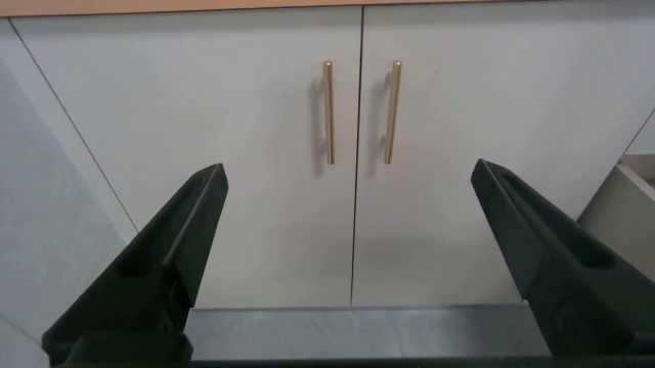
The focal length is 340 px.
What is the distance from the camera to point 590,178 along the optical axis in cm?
54.3

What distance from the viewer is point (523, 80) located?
41.7 cm

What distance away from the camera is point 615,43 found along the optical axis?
0.389 metres

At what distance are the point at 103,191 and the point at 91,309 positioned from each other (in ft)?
1.794

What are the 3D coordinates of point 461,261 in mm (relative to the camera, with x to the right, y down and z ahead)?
(283, 148, 699)

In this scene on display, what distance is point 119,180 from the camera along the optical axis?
0.511 m

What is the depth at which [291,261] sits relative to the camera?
67.9cm

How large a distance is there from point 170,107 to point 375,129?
0.886ft

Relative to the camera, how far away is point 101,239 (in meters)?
0.553

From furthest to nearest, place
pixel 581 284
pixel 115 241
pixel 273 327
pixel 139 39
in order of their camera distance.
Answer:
pixel 273 327, pixel 115 241, pixel 139 39, pixel 581 284

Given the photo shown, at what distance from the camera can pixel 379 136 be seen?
18.57 inches

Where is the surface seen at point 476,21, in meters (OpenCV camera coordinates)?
(0.166, -0.186, 0.366)

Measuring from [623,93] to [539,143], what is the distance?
0.366 feet

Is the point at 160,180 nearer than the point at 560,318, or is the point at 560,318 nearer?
the point at 560,318

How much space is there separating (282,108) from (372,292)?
519 millimetres

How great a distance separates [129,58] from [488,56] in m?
0.419

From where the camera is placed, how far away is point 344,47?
38.3cm

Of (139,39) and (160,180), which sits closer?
(139,39)

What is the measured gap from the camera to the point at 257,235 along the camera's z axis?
0.617 meters

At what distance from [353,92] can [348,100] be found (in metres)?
0.013

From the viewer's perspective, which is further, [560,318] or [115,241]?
[115,241]

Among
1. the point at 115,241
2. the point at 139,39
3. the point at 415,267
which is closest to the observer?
the point at 139,39

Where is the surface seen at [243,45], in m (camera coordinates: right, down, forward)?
(-0.093, -0.163, 0.375)
